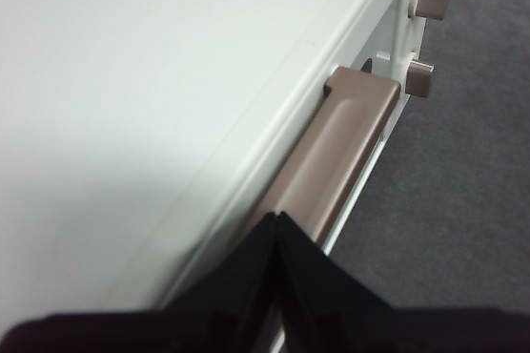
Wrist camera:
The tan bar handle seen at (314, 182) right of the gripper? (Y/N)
Y

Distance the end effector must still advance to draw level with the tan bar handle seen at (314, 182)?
31 millimetres

